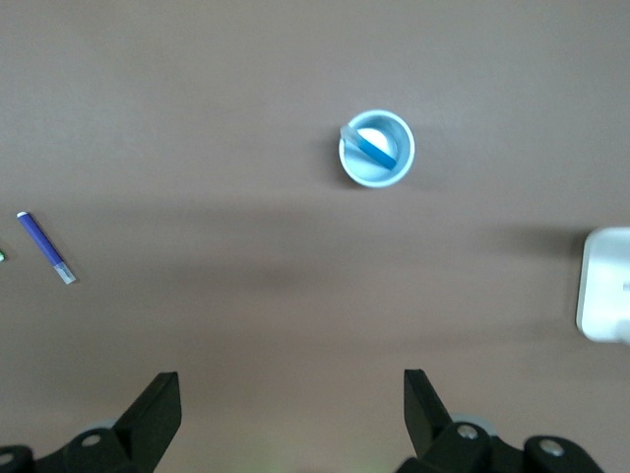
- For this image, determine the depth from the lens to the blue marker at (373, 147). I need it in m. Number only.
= 0.504
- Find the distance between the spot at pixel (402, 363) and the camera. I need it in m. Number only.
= 0.612
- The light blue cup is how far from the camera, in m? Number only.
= 0.475
